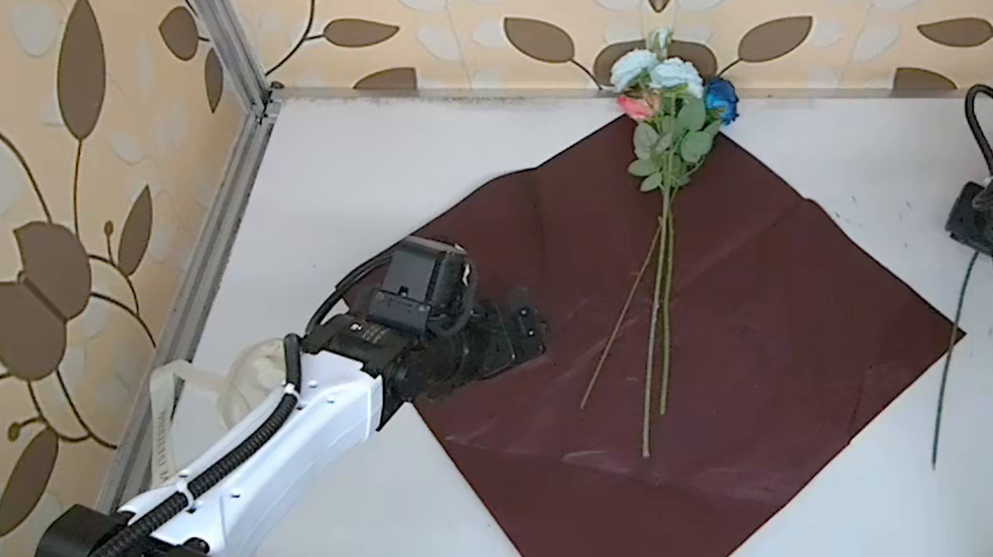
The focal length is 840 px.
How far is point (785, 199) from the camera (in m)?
1.127
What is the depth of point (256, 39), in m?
1.207
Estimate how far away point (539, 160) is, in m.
1.157
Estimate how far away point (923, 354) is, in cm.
96.5
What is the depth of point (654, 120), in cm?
115.7
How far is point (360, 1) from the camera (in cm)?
114.5
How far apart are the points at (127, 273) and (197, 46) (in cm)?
33.5
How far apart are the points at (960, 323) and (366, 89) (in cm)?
87.1
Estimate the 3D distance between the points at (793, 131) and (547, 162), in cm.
34.8
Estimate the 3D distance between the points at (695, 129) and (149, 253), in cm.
69.5
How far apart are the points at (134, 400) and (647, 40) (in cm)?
79.1
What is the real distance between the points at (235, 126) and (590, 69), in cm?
53.8
